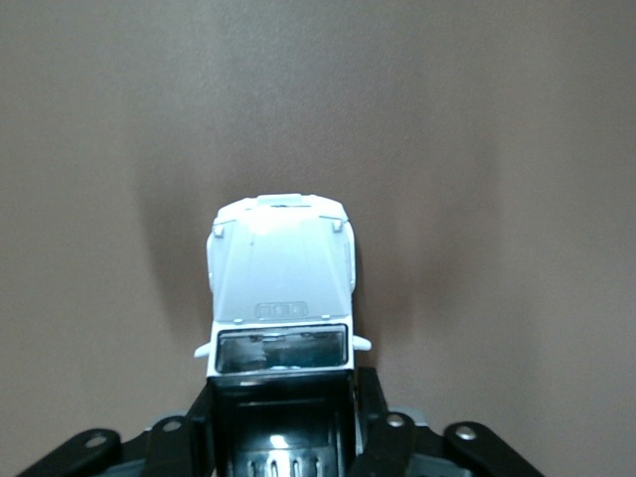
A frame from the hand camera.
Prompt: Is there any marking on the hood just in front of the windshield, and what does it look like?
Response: Yes, there is a small raised rectangular outline that looks like a vent.

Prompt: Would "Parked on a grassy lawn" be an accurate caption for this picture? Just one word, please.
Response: No

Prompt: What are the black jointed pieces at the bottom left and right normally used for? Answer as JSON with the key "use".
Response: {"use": "gripping and holding objects"}

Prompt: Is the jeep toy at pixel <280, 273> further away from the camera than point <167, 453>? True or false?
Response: true

